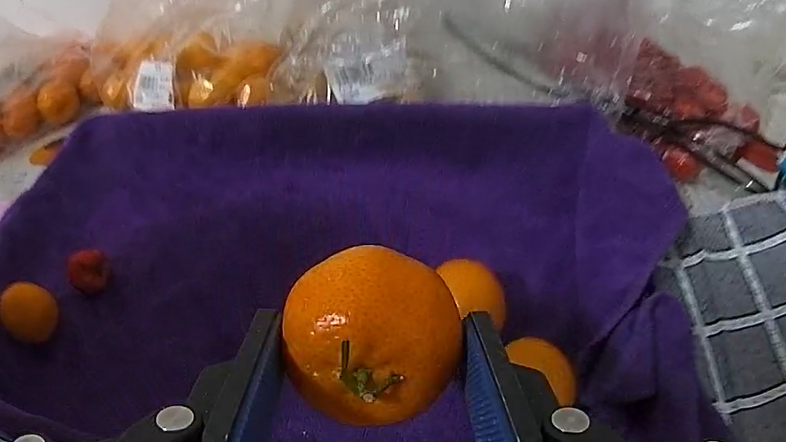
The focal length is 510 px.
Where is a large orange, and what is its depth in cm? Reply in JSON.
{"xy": [369, 320], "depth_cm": 10.0}
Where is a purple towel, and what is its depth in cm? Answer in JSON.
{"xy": [210, 210], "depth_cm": 27.2}
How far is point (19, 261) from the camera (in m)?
0.230
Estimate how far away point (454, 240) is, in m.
0.238
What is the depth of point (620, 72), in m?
0.249
